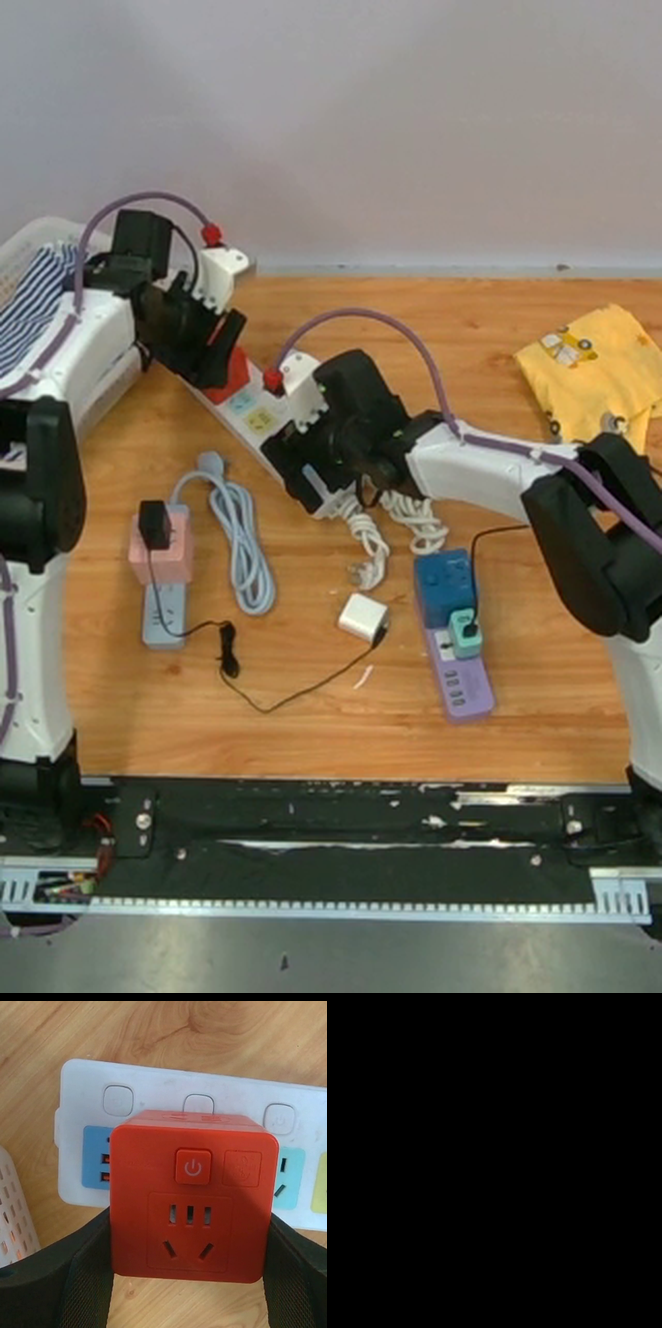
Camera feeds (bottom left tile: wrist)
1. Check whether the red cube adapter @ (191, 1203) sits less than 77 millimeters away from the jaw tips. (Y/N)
Y
